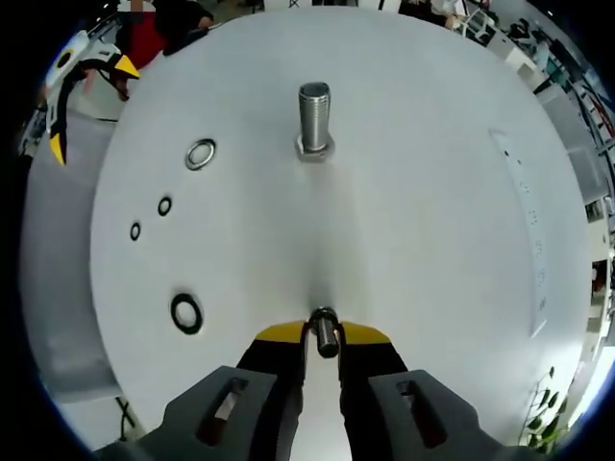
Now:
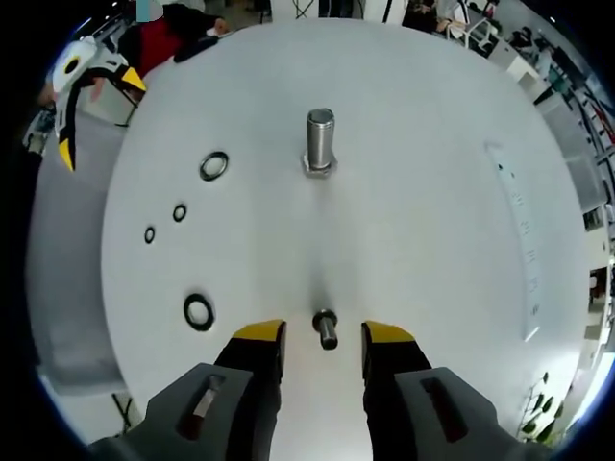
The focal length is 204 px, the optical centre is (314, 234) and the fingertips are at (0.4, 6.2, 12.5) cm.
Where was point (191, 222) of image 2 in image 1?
[177, 215]
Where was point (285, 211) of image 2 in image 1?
[278, 199]
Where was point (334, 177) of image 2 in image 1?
[331, 160]
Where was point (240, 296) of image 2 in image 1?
[229, 295]
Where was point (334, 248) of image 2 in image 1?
[332, 238]
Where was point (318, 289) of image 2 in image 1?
[315, 286]
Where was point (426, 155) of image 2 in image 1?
[429, 139]
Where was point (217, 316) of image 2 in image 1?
[205, 317]
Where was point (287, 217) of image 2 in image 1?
[280, 205]
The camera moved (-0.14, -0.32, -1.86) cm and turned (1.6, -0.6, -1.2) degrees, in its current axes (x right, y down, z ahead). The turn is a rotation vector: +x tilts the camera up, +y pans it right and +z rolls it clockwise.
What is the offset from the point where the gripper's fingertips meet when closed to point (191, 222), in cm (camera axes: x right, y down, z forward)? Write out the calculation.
Same point in image 1: (177, 215)
Lens distortion: too large to triangulate
Depth ≈ 17.0 cm
Right of the camera ≈ -11.8 cm
Down from the camera ≈ -1.2 cm
Offset = (right, down, depth) - fingertips = (-11.8, -1.2, 17.0) - (0.4, 6.2, 12.5) = (-12.2, -7.4, 4.5) cm
Between the fingers? no
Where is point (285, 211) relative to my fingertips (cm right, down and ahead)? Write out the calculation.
Same point in image 1: (278, 199)
Lens distortion: small
Without the rotation = (278, 199) rotated by (-1.6, 0.6, 1.2) degrees = (281, 204)
Parallax in y = 204 - 211 = -7 px, too small to triangulate
Depth ≈ 17.2 cm
Right of the camera = (x - centre x) * depth / focal length = (285 - 314) * 17.2 / 204 = -2.4 cm
Down from the camera = (y - centre y) * depth / focal length = (211 - 234) * 17.2 / 204 = -1.9 cm
Offset = (right, down, depth) - fingertips = (-2.4, -1.9, 17.2) - (0.4, 6.2, 12.5) = (-2.8, -8.1, 4.7) cm
Between the fingers? no
